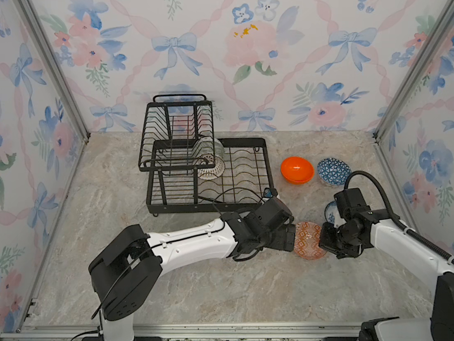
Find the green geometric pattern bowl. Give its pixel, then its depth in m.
(217, 147), 1.102 m
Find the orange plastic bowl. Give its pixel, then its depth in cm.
(296, 170), 106.8 cm
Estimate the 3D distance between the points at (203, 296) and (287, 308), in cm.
23.0
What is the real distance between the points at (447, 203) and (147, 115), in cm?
93.4
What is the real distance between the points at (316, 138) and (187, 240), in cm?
85.4
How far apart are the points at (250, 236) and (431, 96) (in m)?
0.796
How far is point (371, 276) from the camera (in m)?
0.878
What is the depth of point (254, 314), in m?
0.817
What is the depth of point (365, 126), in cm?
123.5
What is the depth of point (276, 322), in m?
0.806
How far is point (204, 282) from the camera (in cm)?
86.8
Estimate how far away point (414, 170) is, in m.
1.058
